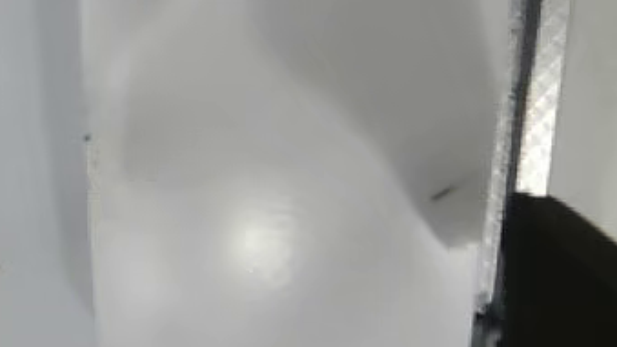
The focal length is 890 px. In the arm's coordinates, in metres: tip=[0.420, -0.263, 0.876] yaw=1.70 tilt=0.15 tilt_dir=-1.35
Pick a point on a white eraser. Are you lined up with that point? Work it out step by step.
White eraser: pixel (292, 122)
Spot straight below the gripper: (255, 190)
Offset right in the image ≈ 0.005 m
Offset up in the image ≈ 0.012 m
Image right, in the arm's axes = (cos(yaw), sin(yaw)) = (cos(1.70), sin(1.70)) = (-0.129, 0.992)
Image up, in the arm's axes = (-sin(yaw), cos(yaw)) = (-0.992, -0.129)
Move = offset right · image right + offset up · image up = 0.005 · (-0.129, 0.992) + 0.012 · (-0.992, -0.129) = (-0.013, 0.003) m
New position = tip + move = (0.420, -0.263) + (-0.013, 0.003) = (0.407, -0.260) m
Distance to move = √((-0.013)² + 0.003²) = 0.013 m
Lined up (within 0.02 m)? 0.013 < 0.02, so yes
